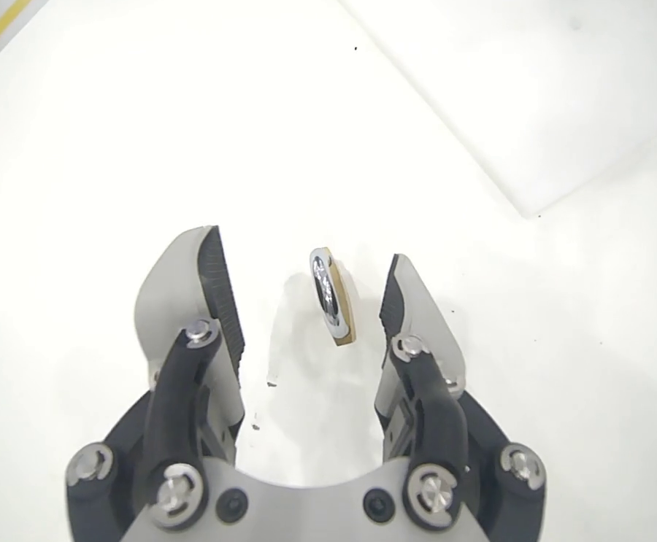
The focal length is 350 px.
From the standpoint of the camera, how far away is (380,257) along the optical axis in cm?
18.8

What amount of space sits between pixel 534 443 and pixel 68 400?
0.257 metres

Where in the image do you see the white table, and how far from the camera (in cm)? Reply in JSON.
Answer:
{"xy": [77, 135], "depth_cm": 22.5}

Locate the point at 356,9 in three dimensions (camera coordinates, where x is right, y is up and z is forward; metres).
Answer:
(0.017, 0.161, 0.208)

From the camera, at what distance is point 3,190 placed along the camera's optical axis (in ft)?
0.746

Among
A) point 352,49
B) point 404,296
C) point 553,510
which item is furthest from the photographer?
point 352,49

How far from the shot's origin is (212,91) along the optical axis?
21.5 cm

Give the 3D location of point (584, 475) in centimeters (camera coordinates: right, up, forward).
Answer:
(12.1, -9.7, 16.4)

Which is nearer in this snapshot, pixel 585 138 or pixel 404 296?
pixel 404 296

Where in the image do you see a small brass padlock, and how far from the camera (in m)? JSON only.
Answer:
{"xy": [332, 296], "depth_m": 0.131}

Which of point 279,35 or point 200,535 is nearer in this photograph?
point 200,535

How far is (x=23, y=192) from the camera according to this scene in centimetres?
22.5

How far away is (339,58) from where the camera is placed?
0.206m

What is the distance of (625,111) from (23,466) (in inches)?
15.82

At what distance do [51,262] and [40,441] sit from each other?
111 millimetres

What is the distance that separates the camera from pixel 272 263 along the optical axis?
195 millimetres

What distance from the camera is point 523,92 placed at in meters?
0.188

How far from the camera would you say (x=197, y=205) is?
206mm

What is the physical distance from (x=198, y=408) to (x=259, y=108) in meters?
0.187
